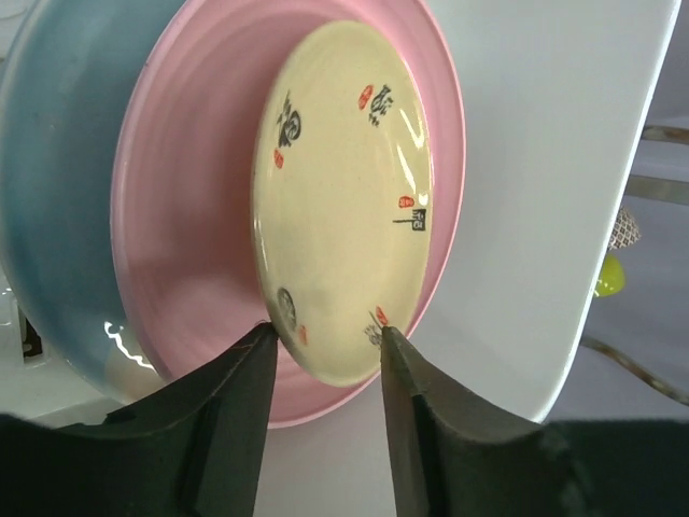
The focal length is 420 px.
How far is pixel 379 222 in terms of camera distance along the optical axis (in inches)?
7.25

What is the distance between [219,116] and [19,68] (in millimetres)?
55

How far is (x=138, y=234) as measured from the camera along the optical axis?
0.127m

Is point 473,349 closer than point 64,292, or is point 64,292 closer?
point 64,292

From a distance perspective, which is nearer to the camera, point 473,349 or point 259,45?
point 259,45

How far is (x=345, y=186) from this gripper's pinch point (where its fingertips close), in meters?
0.056

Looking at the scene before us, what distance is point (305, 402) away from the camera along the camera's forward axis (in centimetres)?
20.1

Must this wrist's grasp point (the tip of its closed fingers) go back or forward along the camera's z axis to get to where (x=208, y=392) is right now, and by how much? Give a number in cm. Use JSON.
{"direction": "back", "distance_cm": 6.4}

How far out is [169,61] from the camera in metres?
0.117

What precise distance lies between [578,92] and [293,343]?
231 millimetres

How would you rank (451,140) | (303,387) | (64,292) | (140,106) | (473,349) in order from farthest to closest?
(473,349), (451,140), (303,387), (64,292), (140,106)

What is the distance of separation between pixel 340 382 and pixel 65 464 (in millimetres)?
125

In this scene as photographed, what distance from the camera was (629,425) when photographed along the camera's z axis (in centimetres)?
3.3

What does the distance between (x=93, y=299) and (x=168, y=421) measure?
9.0cm

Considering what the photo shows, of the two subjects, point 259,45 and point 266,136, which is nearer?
point 266,136

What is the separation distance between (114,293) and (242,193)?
56 millimetres

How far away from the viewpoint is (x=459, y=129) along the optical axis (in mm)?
235

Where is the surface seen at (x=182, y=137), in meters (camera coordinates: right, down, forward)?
(-0.056, -0.041, 0.138)

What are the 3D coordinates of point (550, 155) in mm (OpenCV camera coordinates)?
(127, -68, 266)

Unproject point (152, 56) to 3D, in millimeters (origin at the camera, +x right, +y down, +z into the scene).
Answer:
(-51, -53, 107)

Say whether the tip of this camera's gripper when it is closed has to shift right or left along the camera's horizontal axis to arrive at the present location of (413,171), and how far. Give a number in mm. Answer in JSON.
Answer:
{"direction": "right", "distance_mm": 37}

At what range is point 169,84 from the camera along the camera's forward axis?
126 millimetres

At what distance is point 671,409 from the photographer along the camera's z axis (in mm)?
706

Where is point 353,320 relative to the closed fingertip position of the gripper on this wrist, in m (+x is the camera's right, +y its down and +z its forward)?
(0.009, 0.000, 0.025)

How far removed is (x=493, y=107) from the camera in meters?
0.285

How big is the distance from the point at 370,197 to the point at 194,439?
0.424ft

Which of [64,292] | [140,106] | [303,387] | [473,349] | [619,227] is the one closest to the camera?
[140,106]
